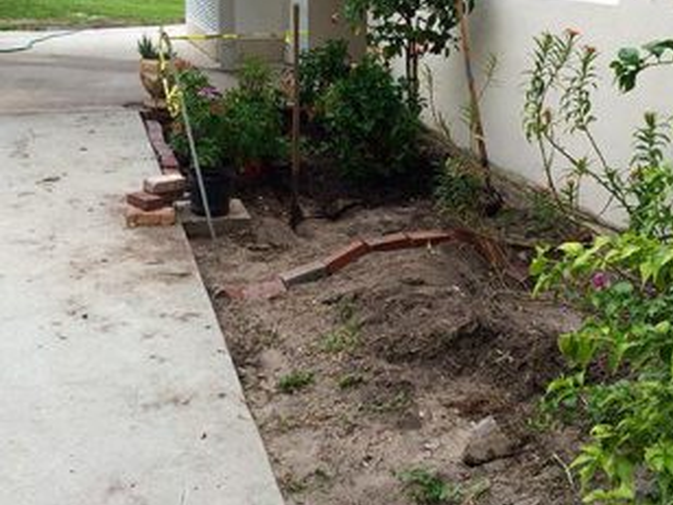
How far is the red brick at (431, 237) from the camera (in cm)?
499.6
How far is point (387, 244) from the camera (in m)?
4.953
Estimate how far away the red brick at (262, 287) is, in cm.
450.2
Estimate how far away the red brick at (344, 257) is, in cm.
478.9
